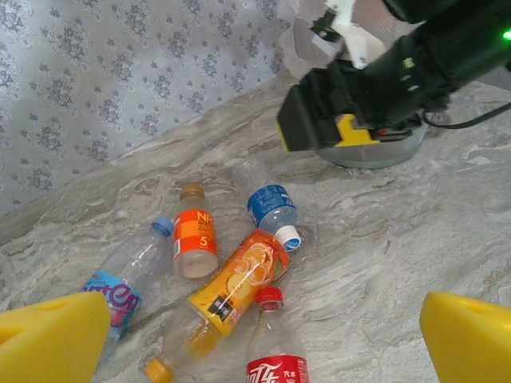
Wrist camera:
which is closer to the gripper fingertips, the orange-and-yellow label seen at column 259, row 259 or the blue-labelled bottle seen at column 126, row 275?
a) the orange-and-yellow label
b) the blue-labelled bottle

a

Compared to the blue-labelled bottle seen at column 126, row 275, is the red label seen at column 281, row 369 more to the left or to the right in this photo?
a) right
b) left

a

Toward the red label seen at column 281, row 369 in the image: is the orange-and-yellow label seen at column 259, row 259 moved up or down?
a) down
b) up

a

Horizontally in the image, is the red-labelled bottle seen at column 275, row 353 on the left or the right of the blue-labelled bottle seen at column 126, row 275?
a) left
b) right

b

Relative to the photo, should the blue-labelled bottle seen at column 126, row 275 be pushed down or up so it arrives at the red-labelled bottle seen at column 275, row 353?
a) down
b) up

a

